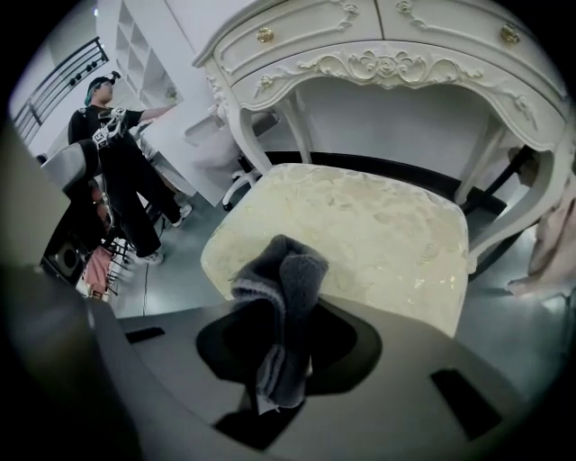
**Question:** I want to know how far the spot at column 193, row 125 is from the camera.
**Answer:** 67 centimetres

**Question:** Find the depth of the spot at column 336, row 104.
**Answer:** 51 centimetres

**Question:** Out of the spot at column 370, row 154 and the spot at column 346, row 115, which is closer in?
**Answer:** the spot at column 346, row 115

**Question:** Estimate the true distance between the spot at column 394, row 259 and the spot at column 346, row 115.
**Answer:** 75 centimetres

**Question:** Which is further into the scene, the spot at column 199, row 281 or the spot at column 394, row 259?
**Answer:** the spot at column 199, row 281

**Question:** Let me know the depth of the spot at column 216, row 116.
**Answer:** 65 centimetres

**Question:** I'd like to know the distance between the spot at column 193, row 125 and the spot at column 370, row 154.
**Answer:** 114 centimetres

